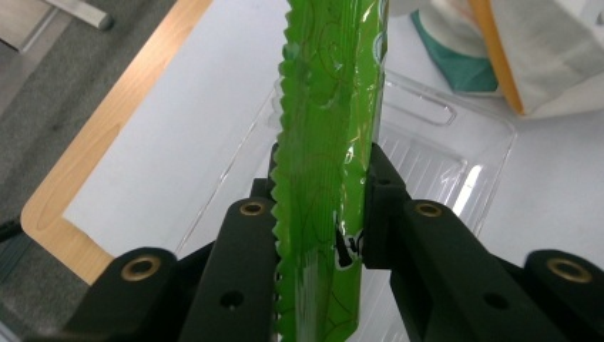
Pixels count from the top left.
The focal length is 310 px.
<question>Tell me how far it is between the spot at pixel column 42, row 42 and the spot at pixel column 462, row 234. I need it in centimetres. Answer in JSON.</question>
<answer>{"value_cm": 167}</answer>
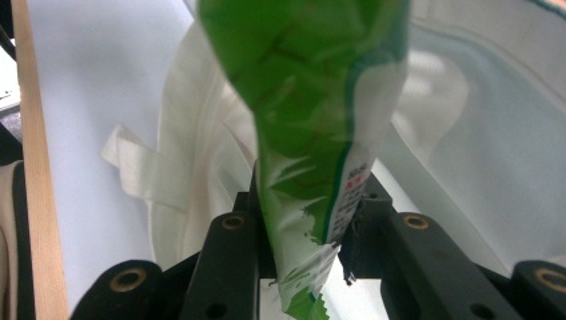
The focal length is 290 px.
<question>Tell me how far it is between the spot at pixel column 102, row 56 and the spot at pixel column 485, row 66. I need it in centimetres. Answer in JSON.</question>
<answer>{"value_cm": 32}</answer>
